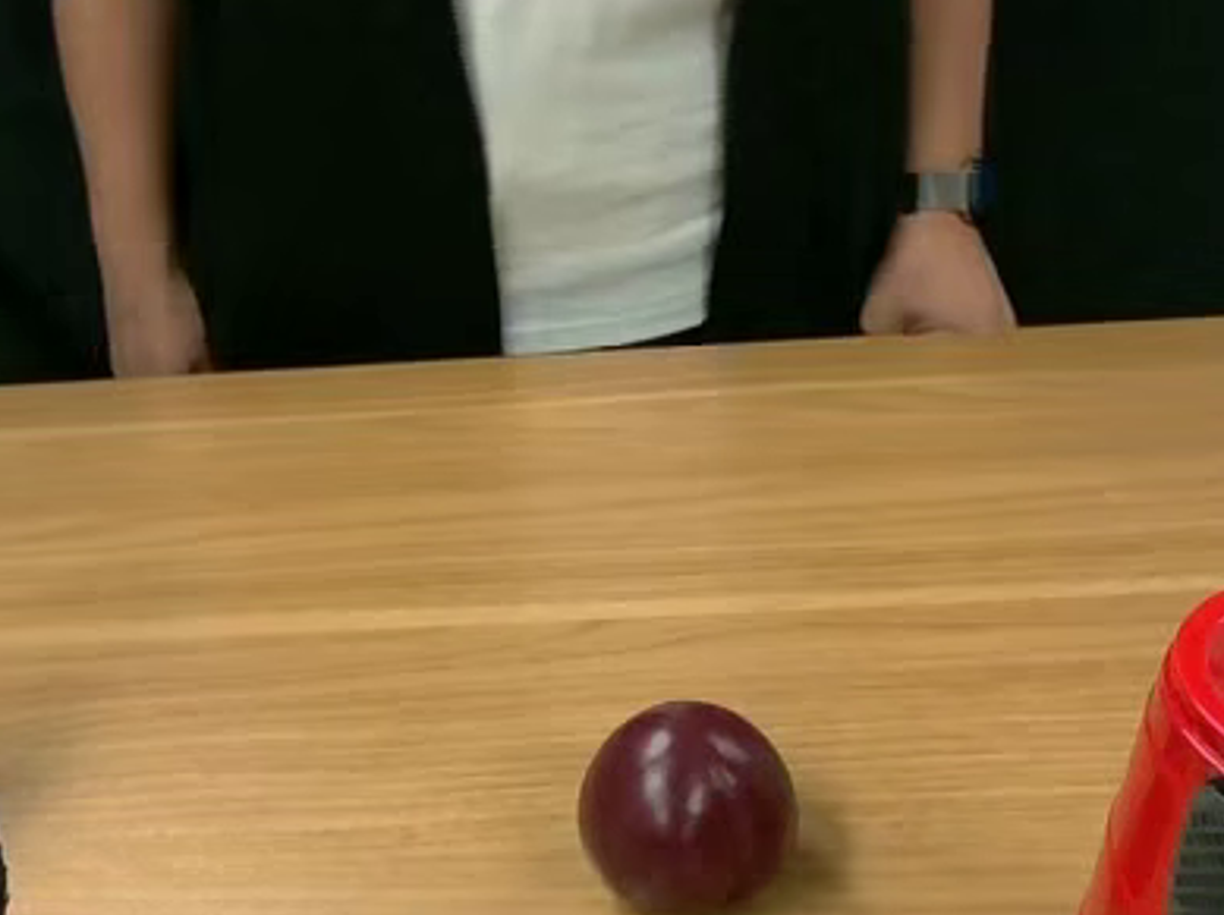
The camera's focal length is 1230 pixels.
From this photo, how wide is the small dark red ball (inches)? 2.0 inches
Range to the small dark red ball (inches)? 11.3 inches
